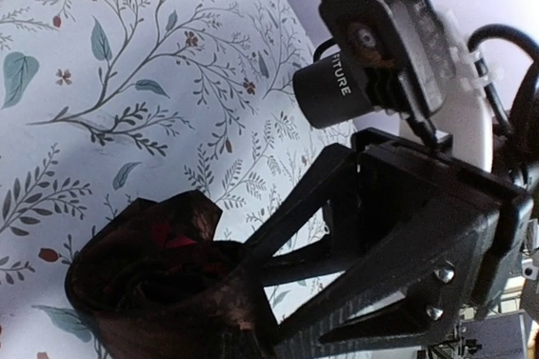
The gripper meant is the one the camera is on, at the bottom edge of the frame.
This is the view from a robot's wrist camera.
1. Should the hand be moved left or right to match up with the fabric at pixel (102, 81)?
Easy: left.
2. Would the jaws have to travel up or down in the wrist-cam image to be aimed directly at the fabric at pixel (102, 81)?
Looks like up.
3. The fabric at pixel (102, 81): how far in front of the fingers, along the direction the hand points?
About 4.7 in.
